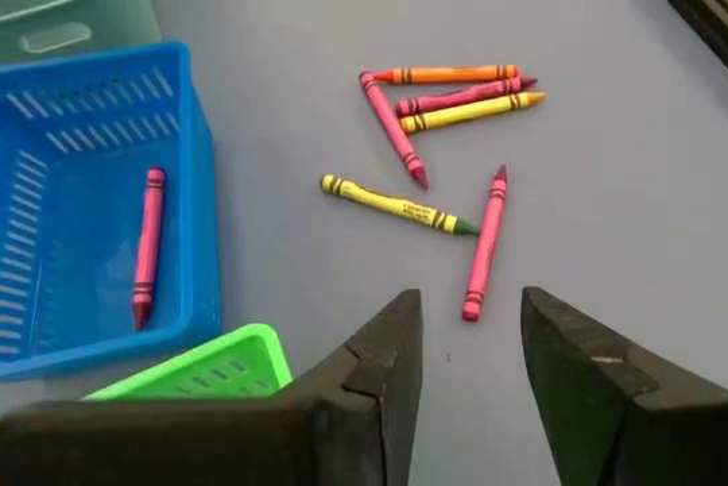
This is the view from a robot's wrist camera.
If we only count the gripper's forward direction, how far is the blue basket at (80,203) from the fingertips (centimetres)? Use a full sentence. For the fingertips to be even with the blue basket at (80,203), the arm must advance 14 centimetres.
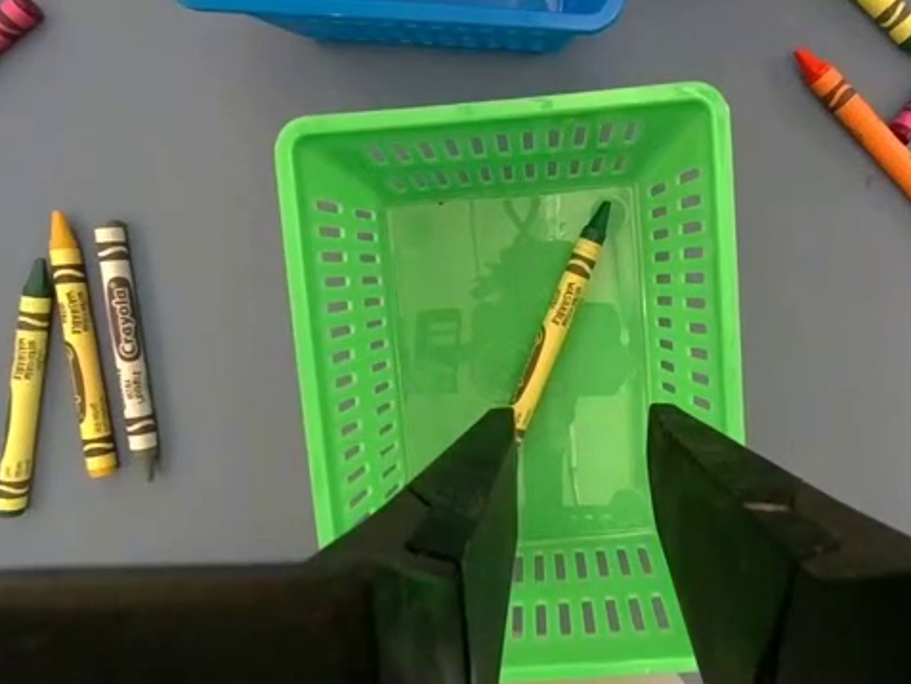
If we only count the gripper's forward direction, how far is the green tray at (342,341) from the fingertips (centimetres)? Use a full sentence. For the fingertips to be even with the green tray at (342,341), the arm must advance 7 centimetres.
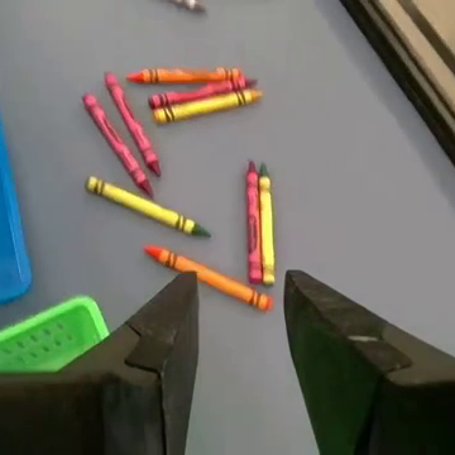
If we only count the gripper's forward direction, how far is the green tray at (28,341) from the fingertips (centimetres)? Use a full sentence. For the fingertips to be even with the green tray at (28,341), the arm must advance 8 centimetres.
